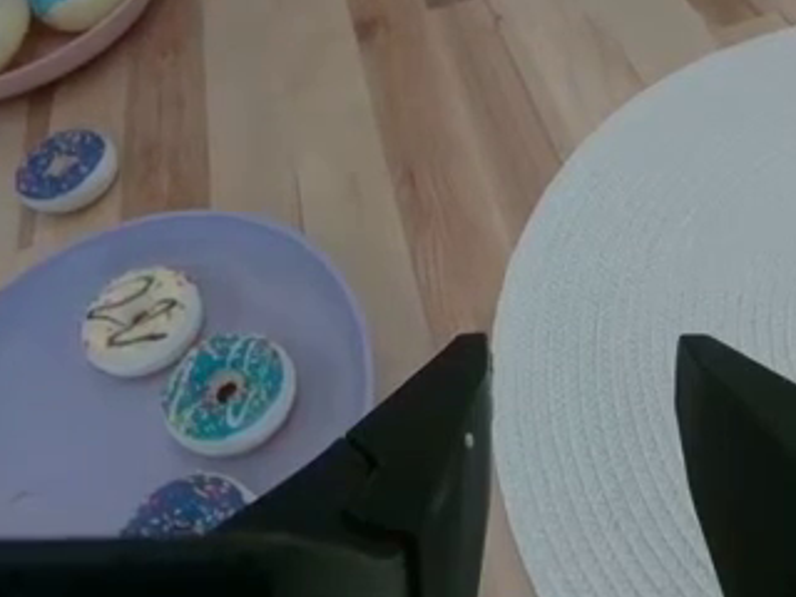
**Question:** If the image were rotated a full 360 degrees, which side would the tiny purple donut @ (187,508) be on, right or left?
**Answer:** left

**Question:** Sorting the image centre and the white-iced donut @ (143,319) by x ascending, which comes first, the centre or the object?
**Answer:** the object

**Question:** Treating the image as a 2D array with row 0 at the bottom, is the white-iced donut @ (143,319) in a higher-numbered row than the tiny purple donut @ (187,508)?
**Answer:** yes

